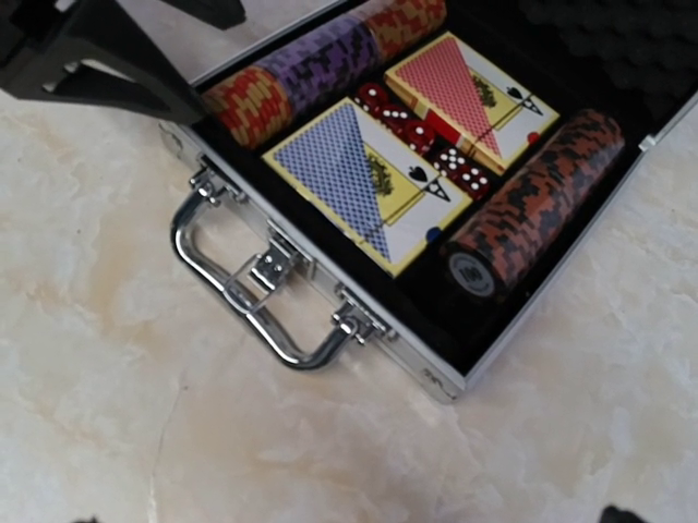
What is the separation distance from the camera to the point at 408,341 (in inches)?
9.31

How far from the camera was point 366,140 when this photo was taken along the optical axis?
28.9 centimetres

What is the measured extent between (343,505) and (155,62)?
19.7cm

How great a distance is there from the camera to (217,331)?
25.6 centimetres

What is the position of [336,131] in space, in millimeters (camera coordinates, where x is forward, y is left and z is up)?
(288, 4, 69)

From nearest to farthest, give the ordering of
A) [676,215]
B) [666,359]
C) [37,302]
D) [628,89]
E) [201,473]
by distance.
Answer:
[201,473] < [37,302] < [666,359] < [628,89] < [676,215]

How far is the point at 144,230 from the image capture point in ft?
0.90

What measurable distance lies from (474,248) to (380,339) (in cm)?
6.1

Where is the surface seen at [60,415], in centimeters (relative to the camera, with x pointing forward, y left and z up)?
(22.7, 12.6, -6.8)

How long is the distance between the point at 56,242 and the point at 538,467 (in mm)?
263

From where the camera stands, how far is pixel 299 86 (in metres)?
0.28

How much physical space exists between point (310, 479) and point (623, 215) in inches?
9.76

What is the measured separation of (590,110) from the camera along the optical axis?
1.011 ft

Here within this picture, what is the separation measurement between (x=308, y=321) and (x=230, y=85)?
0.404ft

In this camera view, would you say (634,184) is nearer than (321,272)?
No

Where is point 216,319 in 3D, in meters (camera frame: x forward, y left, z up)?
(0.259, 0.060, -0.027)

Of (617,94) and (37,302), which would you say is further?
(617,94)

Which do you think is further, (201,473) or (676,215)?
(676,215)

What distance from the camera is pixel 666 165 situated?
1.176 feet

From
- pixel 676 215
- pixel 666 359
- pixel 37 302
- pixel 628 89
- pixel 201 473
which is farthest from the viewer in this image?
pixel 676 215

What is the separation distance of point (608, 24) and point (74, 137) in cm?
31.3

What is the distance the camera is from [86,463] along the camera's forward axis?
22.0 centimetres

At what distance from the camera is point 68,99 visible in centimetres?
20.8
